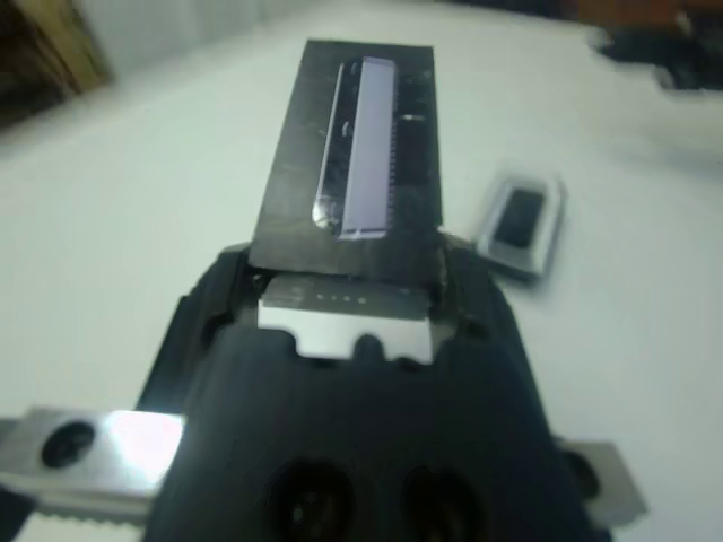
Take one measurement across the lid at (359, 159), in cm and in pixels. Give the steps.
Actual size ≈ 5.2 cm
Edge pixels: (277, 149), (437, 169)
Apparent size = sqrt((437 - 277)^2 + (169 - 149)^2) = 161 px
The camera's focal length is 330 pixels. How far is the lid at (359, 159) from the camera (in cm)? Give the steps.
Depth = focal length * actual size / apparent size = 330 * 5.2 / 161 = 10.7 cm
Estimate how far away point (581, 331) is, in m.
0.21
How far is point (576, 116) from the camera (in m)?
0.43
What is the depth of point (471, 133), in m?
0.43
